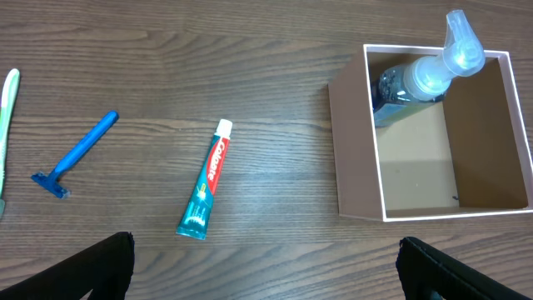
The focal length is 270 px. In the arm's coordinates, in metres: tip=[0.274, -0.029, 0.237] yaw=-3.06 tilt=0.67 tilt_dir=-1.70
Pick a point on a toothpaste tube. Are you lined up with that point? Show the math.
Toothpaste tube: pixel (195, 220)
Going straight down, the gripper lands at: (233, 216)
Gap right in the picture: about -0.045 m
Gap up in the picture: about -0.004 m
Picture right, in the arm's axes = (cos(yaw), sin(yaw)) = (cos(-3.06), sin(-3.06)) = (-0.997, -0.082)
Picture up, in the arm's axes = (-sin(yaw), cos(yaw)) = (0.082, -0.997)
Move = gap right * picture right + gap up * picture up = -0.045 * (-0.997, -0.082) + (-0.004) * (0.082, -0.997) = (0.045, 0.008) m
Goal = tip + move = (0.274, -0.029) + (0.045, 0.008) = (0.319, -0.021) m
Length of the move = sqrt(0.045^2 + 0.008^2) = 0.046 m
Lined up (within 0.02 m)? 0.046 >= 0.02, so no
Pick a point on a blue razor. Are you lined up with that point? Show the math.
Blue razor: pixel (45, 180)
Going straight down, the gripper lands at: (233, 216)
Gap right in the picture: about -0.211 m
Gap up in the picture: about 0.038 m
Picture right, in the arm's axes = (cos(yaw), sin(yaw)) = (cos(-3.06), sin(-3.06)) = (-0.997, -0.082)
Picture up, in the arm's axes = (-sin(yaw), cos(yaw)) = (0.082, -0.997)
Move = gap right * picture right + gap up * picture up = -0.211 * (-0.997, -0.082) + 0.038 * (0.082, -0.997) = (0.213, -0.021) m
Goal = tip + move = (0.274, -0.029) + (0.213, -0.021) = (0.487, -0.050) m
Length of the move = sqrt(0.213^2 + (-0.021)^2) = 0.214 m
Lined up (within 0.02 m)? 0.214 >= 0.02, so no
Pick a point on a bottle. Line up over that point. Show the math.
Bottle: pixel (410, 87)
Going straight down, the gripper lands at: (233, 216)
Gap right in the picture: about 0.168 m
Gap up in the picture: about 0.132 m
Picture right, in the arm's axes = (cos(yaw), sin(yaw)) = (cos(-3.06), sin(-3.06)) = (-0.997, -0.082)
Picture up, in the arm's axes = (-sin(yaw), cos(yaw)) = (0.082, -0.997)
Move = gap right * picture right + gap up * picture up = 0.168 * (-0.997, -0.082) + 0.132 * (0.082, -0.997) = (-0.157, -0.145) m
Goal = tip + move = (0.274, -0.029) + (-0.157, -0.145) = (0.117, -0.174) m
Length of the move = sqrt((-0.157)^2 + (-0.145)^2) = 0.214 m
Already lined up (within 0.02 m)? 0.214 >= 0.02, so no
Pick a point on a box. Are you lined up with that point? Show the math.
Box: pixel (437, 167)
Going straight down, the gripper lands at: (233, 216)
Gap right in the picture: about 0.292 m
Gap up in the picture: about 0.069 m
Picture right, in the arm's axes = (cos(yaw), sin(yaw)) = (cos(-3.06), sin(-3.06)) = (-0.997, -0.082)
Picture up, in the arm's axes = (-sin(yaw), cos(yaw)) = (0.082, -0.997)
Move = gap right * picture right + gap up * picture up = 0.292 * (-0.997, -0.082) + 0.069 * (0.082, -0.997) = (-0.285, -0.093) m
Goal = tip + move = (0.274, -0.029) + (-0.285, -0.093) = (-0.011, -0.122) m
Length of the move = sqrt((-0.285)^2 + (-0.093)^2) = 0.300 m
Lined up (within 0.02 m)? 0.300 >= 0.02, so no
